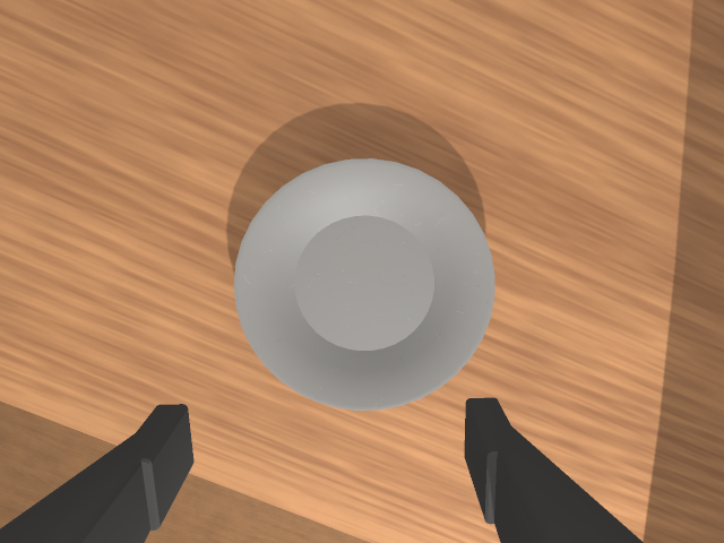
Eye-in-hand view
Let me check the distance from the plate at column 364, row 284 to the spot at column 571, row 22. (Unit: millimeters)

The segment joining the plate at column 364, row 284 and the spot at column 571, row 22 has a length of 193 mm.

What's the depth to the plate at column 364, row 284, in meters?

The depth of the plate at column 364, row 284 is 0.328 m.

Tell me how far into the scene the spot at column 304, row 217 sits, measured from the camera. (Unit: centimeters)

The depth of the spot at column 304, row 217 is 31.3 cm.

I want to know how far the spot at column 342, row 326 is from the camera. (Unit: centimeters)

From the viewpoint of this photo, the spot at column 342, row 326 is 33.5 cm away.

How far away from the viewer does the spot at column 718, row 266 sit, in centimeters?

The spot at column 718, row 266 appears at a camera distance of 32.8 cm.

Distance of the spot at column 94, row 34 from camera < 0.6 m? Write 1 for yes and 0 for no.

1

